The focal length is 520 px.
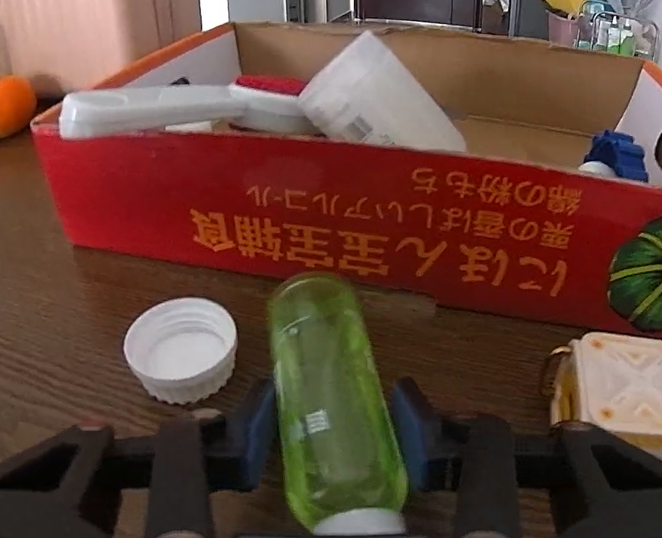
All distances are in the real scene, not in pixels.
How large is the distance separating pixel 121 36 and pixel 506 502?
453 mm

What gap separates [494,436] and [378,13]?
15.654ft

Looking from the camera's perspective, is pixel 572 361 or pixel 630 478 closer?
pixel 630 478

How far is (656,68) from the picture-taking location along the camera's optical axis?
28.5cm

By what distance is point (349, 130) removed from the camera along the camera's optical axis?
0.228m

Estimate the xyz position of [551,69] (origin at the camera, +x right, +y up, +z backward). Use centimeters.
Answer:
(15.8, 14.4, -33.2)

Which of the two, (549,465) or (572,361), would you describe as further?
(572,361)

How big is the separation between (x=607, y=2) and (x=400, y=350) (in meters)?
2.126

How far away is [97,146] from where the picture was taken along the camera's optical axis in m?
0.202

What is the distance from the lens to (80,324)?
207 mm

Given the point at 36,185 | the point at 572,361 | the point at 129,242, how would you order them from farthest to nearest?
the point at 36,185, the point at 129,242, the point at 572,361

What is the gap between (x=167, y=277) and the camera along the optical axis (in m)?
0.230

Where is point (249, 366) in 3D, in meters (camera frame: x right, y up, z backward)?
(-0.030, -0.036, -0.187)

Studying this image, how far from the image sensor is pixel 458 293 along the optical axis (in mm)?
201

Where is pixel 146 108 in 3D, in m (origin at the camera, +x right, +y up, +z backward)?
(-0.070, 0.061, -0.183)

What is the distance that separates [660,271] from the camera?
6.53 inches

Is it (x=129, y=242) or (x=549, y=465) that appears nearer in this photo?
(x=549, y=465)

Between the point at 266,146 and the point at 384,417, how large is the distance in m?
0.104

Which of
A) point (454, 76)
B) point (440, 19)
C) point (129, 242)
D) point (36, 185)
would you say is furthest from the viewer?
point (440, 19)

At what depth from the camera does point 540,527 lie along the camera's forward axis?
0.127m

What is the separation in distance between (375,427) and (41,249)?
22.1 cm

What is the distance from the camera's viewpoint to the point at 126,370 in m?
0.186

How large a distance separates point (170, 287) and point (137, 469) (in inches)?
5.76
